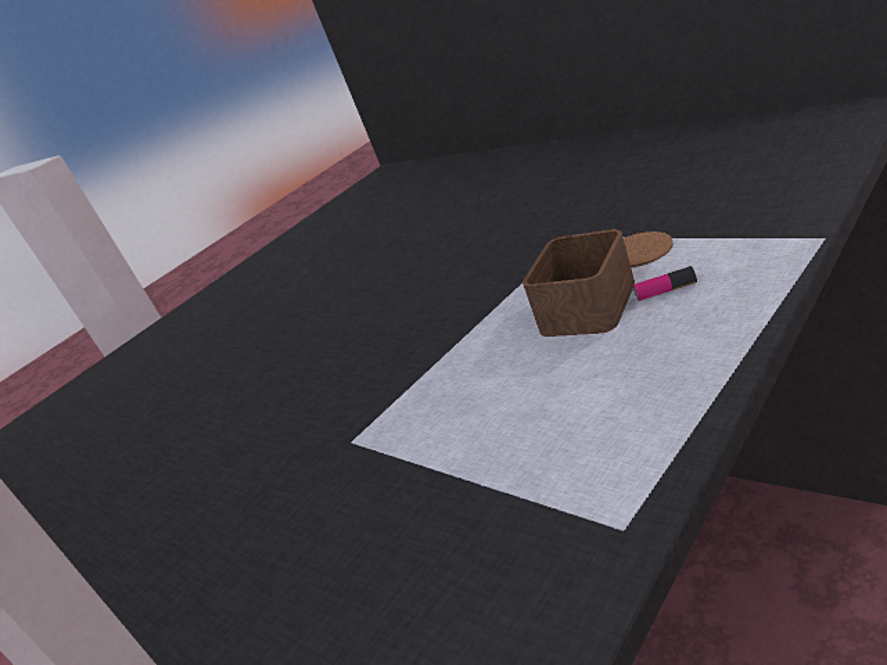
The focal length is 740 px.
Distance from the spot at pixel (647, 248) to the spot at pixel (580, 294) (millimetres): 199
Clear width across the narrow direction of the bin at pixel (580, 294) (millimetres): 88
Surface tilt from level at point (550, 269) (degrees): 90
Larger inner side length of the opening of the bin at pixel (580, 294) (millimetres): 112
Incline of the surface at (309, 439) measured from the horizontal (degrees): 0
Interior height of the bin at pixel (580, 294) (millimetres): 66
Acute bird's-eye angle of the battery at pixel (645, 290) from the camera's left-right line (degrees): 1
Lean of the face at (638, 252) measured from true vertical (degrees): 90
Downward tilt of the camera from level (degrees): 27
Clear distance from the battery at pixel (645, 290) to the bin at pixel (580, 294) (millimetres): 8
